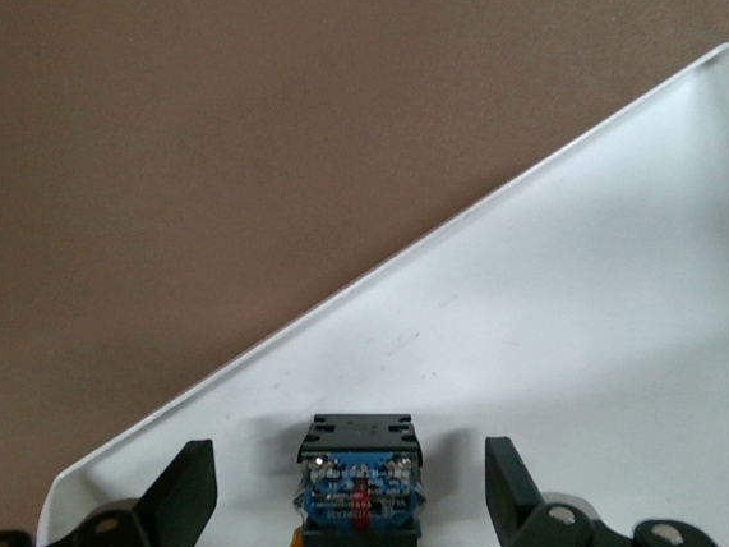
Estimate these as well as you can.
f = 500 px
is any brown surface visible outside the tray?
Yes, there's a brown surface beyond the tray's edge.
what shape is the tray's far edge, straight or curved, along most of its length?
It's mostly straight.
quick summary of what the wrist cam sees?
A small black and blue component with a clear cover sits in a white tray between two black gripper fingers, with a plain brown surface beyond the tray.
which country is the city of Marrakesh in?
Morocco
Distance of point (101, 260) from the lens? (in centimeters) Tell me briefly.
About 24.7 centimetres.
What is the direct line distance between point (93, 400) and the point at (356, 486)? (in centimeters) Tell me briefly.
Approximately 17.5 centimetres.
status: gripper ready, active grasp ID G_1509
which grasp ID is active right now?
G_1509
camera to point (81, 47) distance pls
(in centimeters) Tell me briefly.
23.6 centimetres, roughly.
